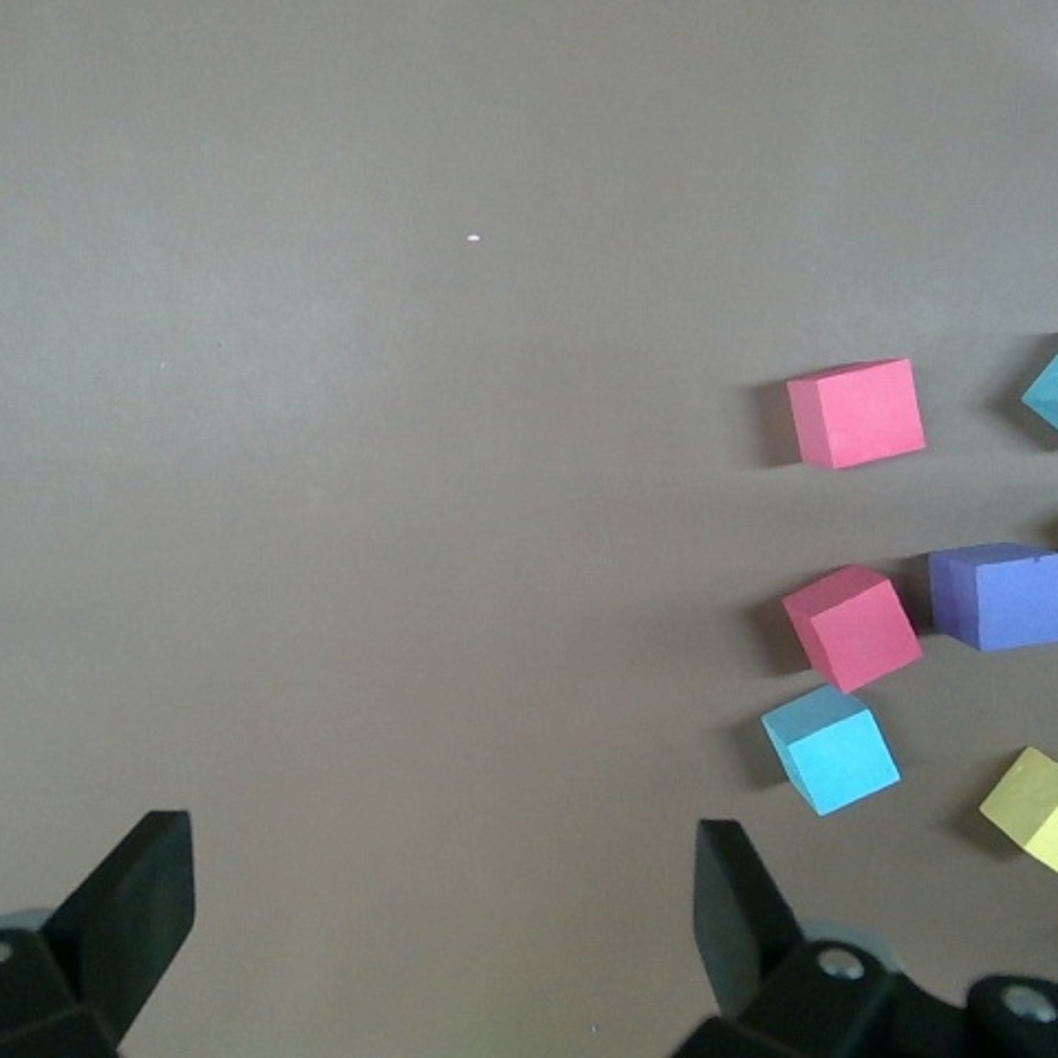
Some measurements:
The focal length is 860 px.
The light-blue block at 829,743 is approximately 6.9 centimetres in width.
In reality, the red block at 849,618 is 6.7 centimetres wide.
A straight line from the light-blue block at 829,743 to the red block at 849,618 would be 8.9 centimetres long.
